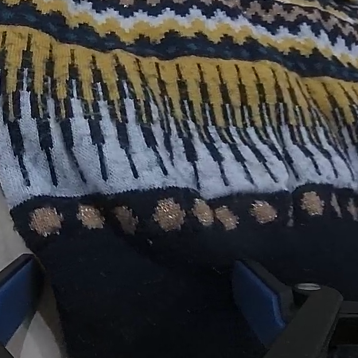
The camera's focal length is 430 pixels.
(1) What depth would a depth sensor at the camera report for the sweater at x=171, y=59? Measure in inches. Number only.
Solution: 7.8
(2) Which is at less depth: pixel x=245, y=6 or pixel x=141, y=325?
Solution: pixel x=141, y=325
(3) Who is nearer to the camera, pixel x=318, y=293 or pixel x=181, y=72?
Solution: pixel x=318, y=293
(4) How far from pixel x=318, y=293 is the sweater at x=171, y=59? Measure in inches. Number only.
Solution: 5.4
